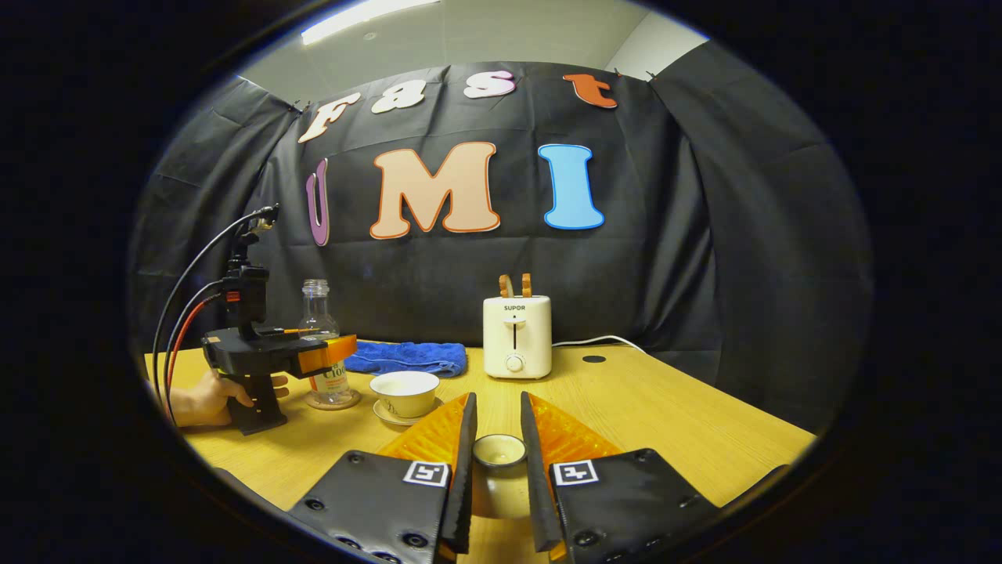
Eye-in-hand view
From the camera's viewpoint, on which side of the white toaster is the bottle at pixel 332,390 located: left or right?
Answer: left
If I drag the white toaster straight toward the bottle at pixel 332,390, which way does it move in the image, left or right?
Answer: left
